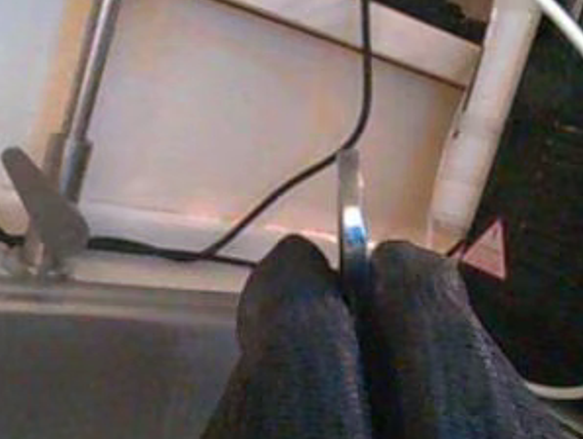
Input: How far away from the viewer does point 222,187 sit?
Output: 61.9 cm.
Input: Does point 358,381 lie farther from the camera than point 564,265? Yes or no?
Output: No.
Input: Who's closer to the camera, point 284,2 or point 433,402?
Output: Point 433,402.
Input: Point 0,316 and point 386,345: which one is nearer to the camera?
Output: Point 386,345.
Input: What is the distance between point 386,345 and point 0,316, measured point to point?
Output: 39.8 cm.
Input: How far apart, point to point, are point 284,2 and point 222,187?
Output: 14.9 cm.
